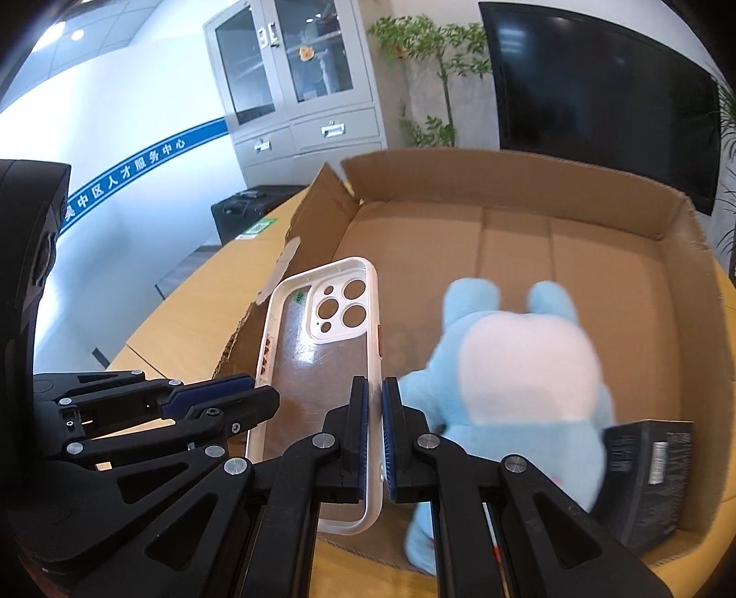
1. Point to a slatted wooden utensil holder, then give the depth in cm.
not in this picture
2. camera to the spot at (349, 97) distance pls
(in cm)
89.4 cm
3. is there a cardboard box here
yes
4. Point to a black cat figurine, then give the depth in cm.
not found
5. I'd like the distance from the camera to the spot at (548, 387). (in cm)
12.9 cm
